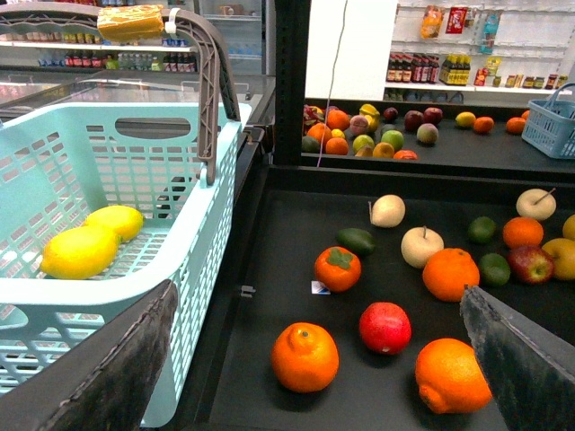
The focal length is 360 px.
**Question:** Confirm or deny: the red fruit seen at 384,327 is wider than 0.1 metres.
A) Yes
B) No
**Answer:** B

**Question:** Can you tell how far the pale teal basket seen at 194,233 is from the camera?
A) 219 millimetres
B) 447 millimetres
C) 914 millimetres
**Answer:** A

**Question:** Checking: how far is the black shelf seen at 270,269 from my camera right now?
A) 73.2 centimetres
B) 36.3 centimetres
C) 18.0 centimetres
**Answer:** A

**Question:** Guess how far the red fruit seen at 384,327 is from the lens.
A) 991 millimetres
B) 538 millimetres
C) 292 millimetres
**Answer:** B

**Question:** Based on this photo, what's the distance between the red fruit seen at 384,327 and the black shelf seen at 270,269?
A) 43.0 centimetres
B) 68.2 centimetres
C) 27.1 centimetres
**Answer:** C

